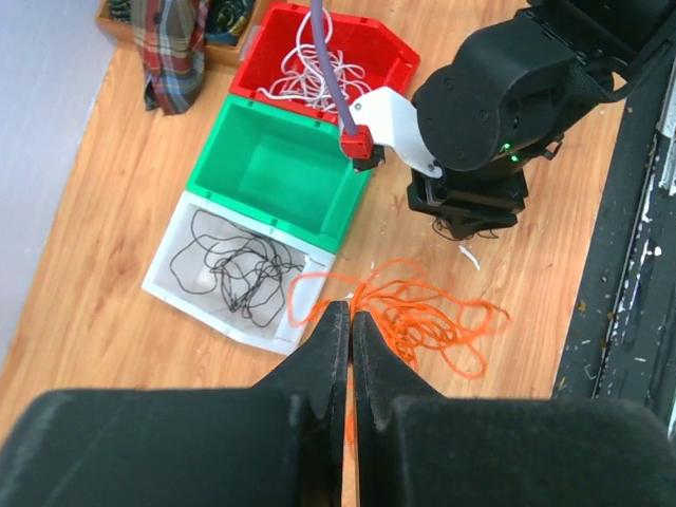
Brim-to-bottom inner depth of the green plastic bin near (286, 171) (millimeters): 78 mm
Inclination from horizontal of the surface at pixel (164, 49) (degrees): 38 deg
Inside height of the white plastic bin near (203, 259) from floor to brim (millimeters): 76 mm
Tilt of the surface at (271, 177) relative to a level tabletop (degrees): 1 deg
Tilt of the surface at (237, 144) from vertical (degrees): 0 deg
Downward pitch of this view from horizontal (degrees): 68 deg
